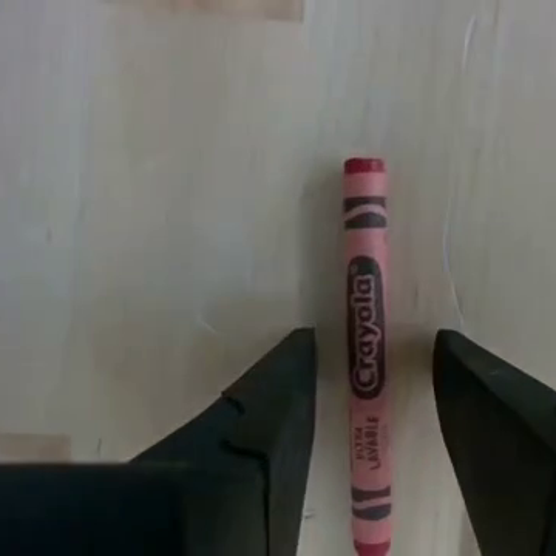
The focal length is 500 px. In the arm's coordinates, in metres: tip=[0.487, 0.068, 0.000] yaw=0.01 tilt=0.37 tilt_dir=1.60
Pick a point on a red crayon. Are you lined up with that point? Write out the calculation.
Red crayon: at (362, 309)
Where the gripper would land: (383, 360)
Error right in the picture ≈ -0.005 m
Error up in the picture ≈ 0.012 m
Picture right, in the arm's axes = (cos(yaw), sin(yaw)) = (cos(0.01), sin(0.01)) = (1.000, 0.010)
Picture up, in the arm's axes = (-sin(yaw), cos(yaw)) = (-0.010, 1.000)
Move = error right × picture right + error up × picture up = -0.005 × (1.000, 0.010) + 0.012 × (-0.010, 1.000) = (-0.005, 0.012) m
Target = tip + move = (0.487, 0.068) + (-0.005, 0.012) = (0.482, 0.080) m
Length of the move = √((-0.005)² + 0.012²) = 0.013 m
Lined up (within 0.02 m)? 0.013 < 0.02, so yes
